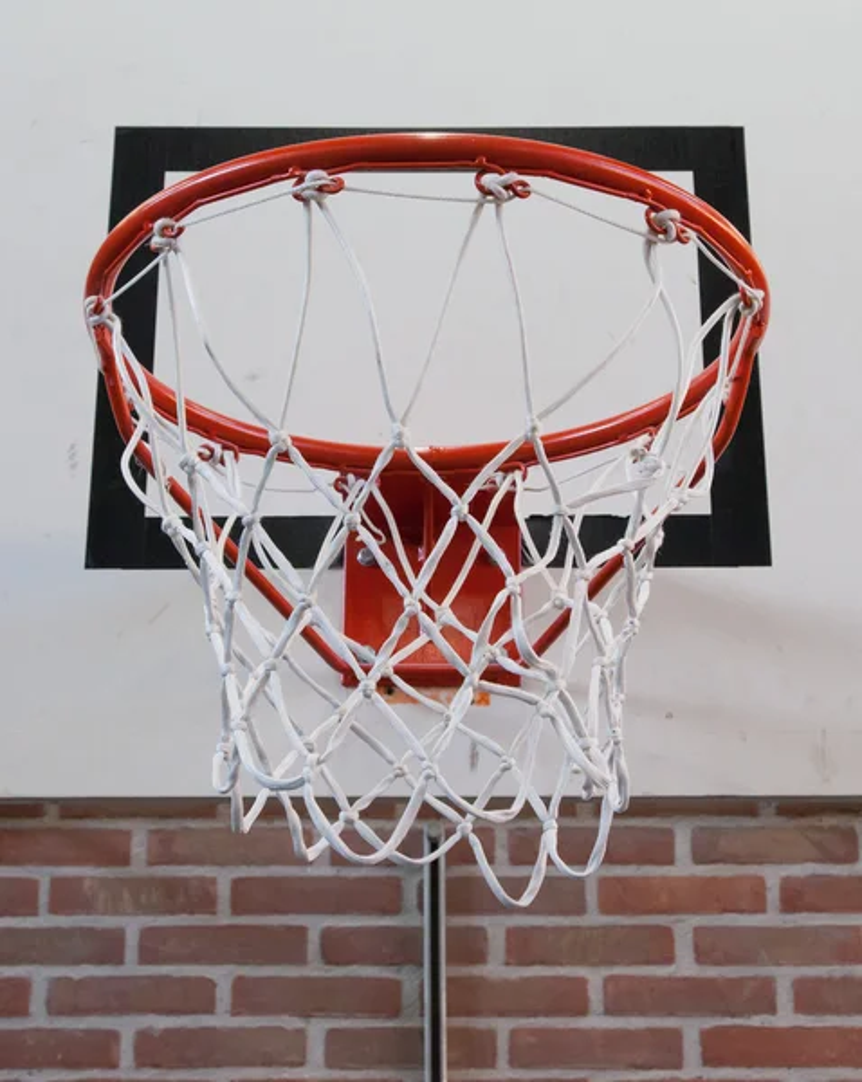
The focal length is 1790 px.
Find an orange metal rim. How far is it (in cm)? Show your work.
Position in the image: (433, 159)
Endpoints: (92, 267), (763, 289)
Apparent size = √((763 - 92)² + (289 - 267)²) = 671 px
Real size ≈ 52.2 cm
Distance = focal length · real size / apparent size = 1790 · 52.2 / 671 = 139.3 cm
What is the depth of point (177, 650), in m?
1.715
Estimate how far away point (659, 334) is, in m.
1.748
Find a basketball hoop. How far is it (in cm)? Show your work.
Position in the image: (426, 513)
Endpoints: (410, 859), (437, 134)
Apparent size = √((437 - 410)² + (859 - 134)²) = 726 px
Real size ≈ 61.7 cm
Distance = focal length · real size / apparent size = 1790 · 61.7 / 726 = 152.1 cm
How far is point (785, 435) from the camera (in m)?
1.751
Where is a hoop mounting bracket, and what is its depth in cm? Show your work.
Position in the image: (417, 549)
Endpoints: (419, 686), (444, 475)
Apparent size = √((444 - 419)² + (686 - 475)²) = 212 px
Real size ≈ 19.1 cm
Distance = focal length · real size / apparent size = 1790 · 19.1 / 212 = 161.3 cm
